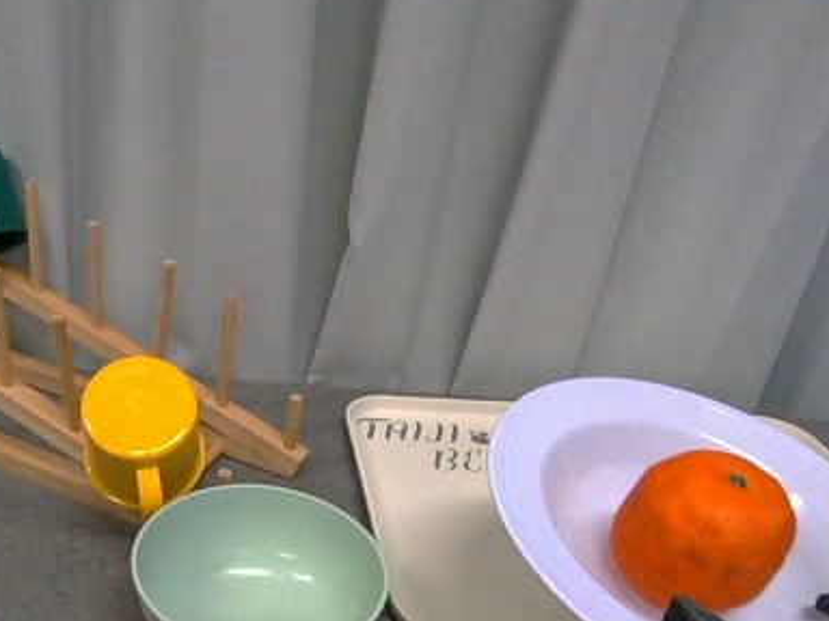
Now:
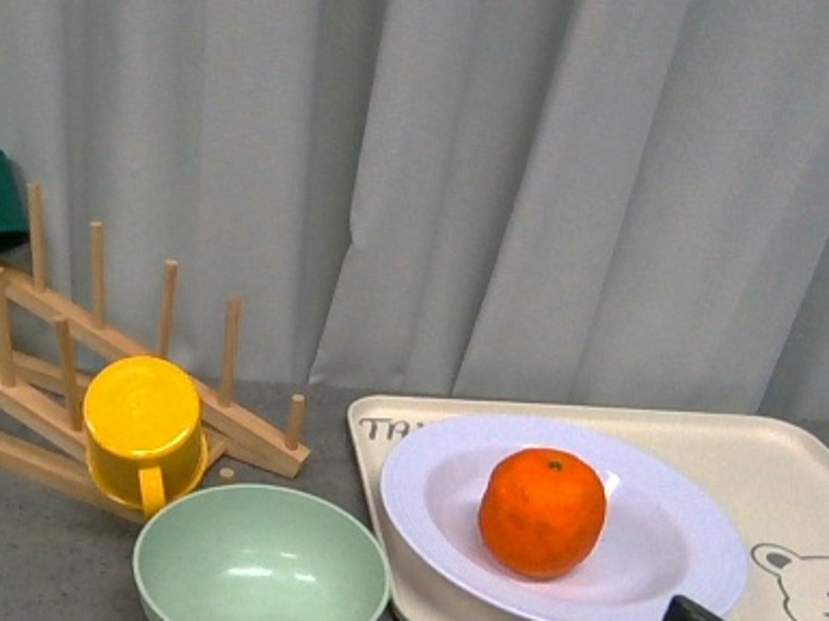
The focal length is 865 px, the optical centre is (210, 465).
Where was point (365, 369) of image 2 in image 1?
[363, 369]
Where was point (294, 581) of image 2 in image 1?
[292, 581]
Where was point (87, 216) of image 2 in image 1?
[84, 216]
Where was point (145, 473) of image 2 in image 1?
[143, 473]
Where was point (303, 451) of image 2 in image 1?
[301, 451]
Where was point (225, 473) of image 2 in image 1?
[223, 473]
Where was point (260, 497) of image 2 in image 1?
[257, 497]
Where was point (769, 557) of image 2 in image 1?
hidden
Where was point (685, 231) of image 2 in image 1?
[683, 230]
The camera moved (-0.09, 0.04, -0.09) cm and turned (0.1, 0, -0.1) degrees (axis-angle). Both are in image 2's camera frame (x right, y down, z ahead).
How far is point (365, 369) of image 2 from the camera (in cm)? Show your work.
Match in image 1: (363, 369)
Lens distortion: small
Corrected for the turn = (363, 369) rotated by (-0.1, 0, 0.1) degrees = (363, 371)
Disparity in x = 363 - 365 = -2 px, too small to triangulate
Estimated depth ≈ 74.7 cm
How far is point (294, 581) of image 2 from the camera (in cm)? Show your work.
Match in image 1: (292, 581)
Lens distortion: small
Corrected for the turn = (292, 581) rotated by (-0.1, 0, 0.1) degrees = (292, 583)
Disparity in x = 292 - 294 = -2 px, too small to triangulate
Estimated depth ≈ 51.5 cm
